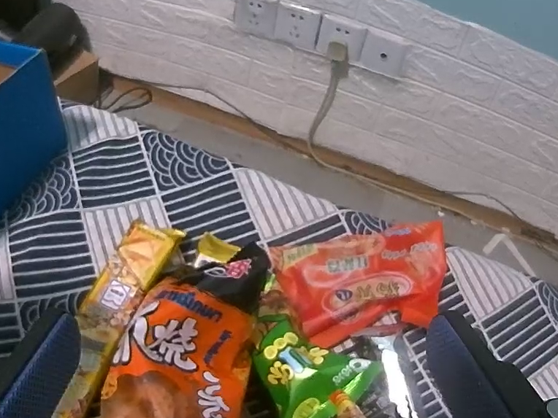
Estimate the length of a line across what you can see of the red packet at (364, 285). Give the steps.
Actual span ≈ 7.8 cm
Opposite edges: (355, 234), (372, 328)
Span in the image = sqrt((372 - 355)^2 + (328 - 234)^2) = 96 px
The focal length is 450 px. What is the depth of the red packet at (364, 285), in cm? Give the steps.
Distance from the camera = focal length * actual span / span in the image = 450 * 7.8 / 96 = 36.6 cm
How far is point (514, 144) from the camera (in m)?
0.773
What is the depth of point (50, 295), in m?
0.328
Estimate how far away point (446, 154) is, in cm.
85.6
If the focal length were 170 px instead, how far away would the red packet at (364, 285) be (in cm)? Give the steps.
Distance from the camera = focal length * actual span / span in the image = 170 * 7.8 / 96 = 13.8 cm
